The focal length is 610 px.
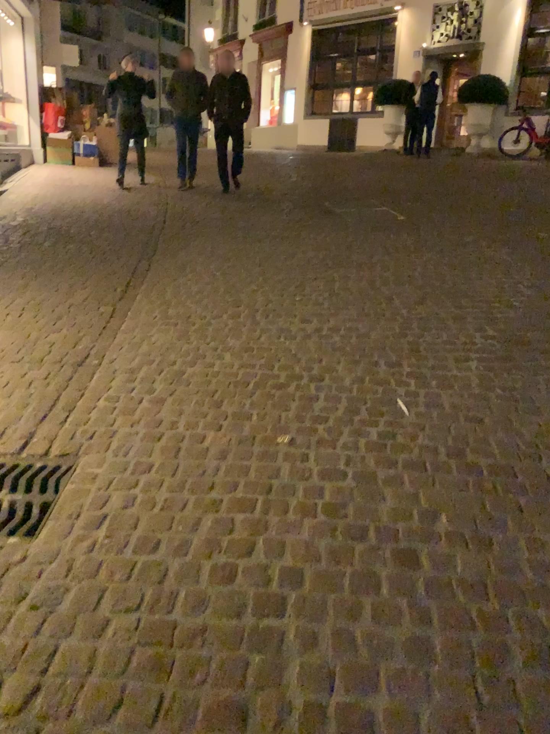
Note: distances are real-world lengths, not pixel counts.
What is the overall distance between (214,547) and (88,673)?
0.55 meters

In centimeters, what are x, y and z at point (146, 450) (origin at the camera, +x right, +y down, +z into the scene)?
(-53, 38, 251)

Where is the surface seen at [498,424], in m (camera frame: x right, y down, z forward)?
(0.99, 0.29, 2.67)

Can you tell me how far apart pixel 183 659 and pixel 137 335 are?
2.34 m

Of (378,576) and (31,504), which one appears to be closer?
(378,576)

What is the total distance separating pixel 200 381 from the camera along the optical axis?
307 cm

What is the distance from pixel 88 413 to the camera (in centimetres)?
280

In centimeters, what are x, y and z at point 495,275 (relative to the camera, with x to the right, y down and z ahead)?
(172, -65, 471)

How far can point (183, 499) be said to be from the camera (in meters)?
2.21

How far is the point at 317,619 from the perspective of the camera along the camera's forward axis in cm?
169

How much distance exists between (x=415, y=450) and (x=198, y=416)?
97cm

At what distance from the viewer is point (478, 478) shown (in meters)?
2.29

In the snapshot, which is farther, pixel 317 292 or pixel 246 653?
pixel 317 292

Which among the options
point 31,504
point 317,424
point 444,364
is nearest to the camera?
point 31,504

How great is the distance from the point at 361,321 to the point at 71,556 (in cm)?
242

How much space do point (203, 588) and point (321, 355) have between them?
5.83 feet

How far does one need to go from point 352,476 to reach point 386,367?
1.05 metres

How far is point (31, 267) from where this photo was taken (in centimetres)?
471

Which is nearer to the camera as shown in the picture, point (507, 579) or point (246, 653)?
point (246, 653)

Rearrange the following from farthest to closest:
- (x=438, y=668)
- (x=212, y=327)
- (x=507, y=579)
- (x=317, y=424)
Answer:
(x=212, y=327) > (x=317, y=424) > (x=507, y=579) > (x=438, y=668)

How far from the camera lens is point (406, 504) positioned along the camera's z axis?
2158mm

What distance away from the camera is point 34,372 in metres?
3.14

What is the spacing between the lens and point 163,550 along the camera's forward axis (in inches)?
77.0
